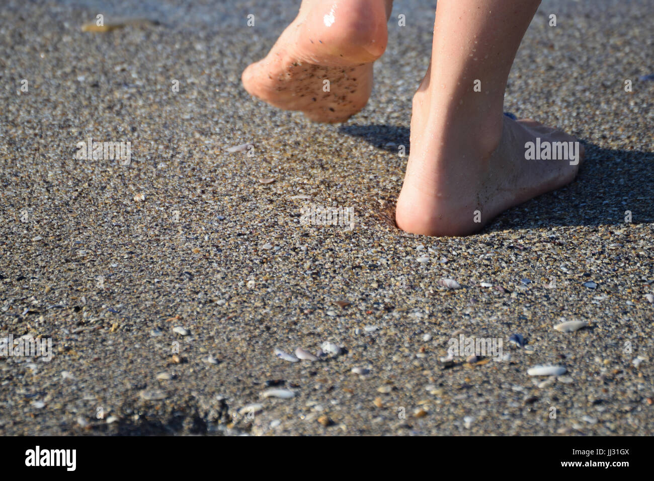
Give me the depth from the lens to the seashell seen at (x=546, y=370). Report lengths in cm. 79.0 cm
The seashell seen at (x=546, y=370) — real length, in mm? 32 mm
